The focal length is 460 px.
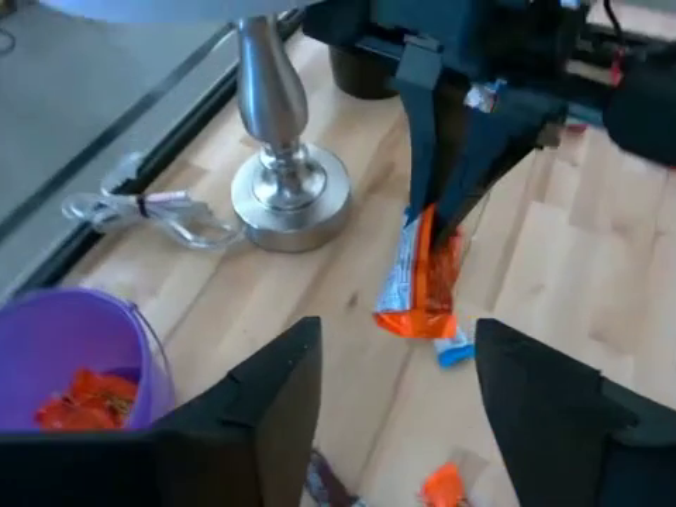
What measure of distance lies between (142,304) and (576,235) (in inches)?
17.64

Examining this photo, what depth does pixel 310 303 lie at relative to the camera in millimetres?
443

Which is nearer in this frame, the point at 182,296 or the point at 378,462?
the point at 378,462

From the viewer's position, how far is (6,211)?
5.480 ft

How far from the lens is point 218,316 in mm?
440

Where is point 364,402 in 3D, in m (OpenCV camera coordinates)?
(0.023, 0.127, 0.388)

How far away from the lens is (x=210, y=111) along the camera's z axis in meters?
0.589

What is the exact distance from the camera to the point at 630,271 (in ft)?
1.456

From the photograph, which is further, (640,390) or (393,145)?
(393,145)

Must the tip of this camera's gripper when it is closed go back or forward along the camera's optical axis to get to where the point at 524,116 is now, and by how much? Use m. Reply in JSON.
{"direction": "forward", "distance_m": 0.073}

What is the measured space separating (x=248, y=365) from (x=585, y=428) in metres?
0.053

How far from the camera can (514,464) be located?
0.276ft

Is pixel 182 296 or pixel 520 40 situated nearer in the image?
pixel 520 40

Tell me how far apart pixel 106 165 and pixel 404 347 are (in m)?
1.697

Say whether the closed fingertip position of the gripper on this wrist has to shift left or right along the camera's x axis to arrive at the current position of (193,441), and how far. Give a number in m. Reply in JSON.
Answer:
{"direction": "left", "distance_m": 0.029}

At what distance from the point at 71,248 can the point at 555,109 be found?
462 millimetres

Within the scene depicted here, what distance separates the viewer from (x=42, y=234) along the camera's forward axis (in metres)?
1.597

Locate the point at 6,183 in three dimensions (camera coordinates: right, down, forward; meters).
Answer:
(-1.236, -0.259, 1.747)

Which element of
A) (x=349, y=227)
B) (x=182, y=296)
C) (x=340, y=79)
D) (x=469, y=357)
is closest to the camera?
(x=469, y=357)

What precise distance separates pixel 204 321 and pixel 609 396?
409 mm

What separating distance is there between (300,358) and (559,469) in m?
0.046

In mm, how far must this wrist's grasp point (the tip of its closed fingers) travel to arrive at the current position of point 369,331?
319

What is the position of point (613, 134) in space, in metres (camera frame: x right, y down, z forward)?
(0.101, -0.044, 0.162)

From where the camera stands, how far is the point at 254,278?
0.462m

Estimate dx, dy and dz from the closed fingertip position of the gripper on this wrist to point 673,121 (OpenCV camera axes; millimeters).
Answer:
(99, -65, 40)

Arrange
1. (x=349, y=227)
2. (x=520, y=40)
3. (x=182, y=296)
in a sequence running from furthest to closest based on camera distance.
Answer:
(x=349, y=227), (x=182, y=296), (x=520, y=40)

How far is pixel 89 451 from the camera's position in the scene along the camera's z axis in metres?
0.036
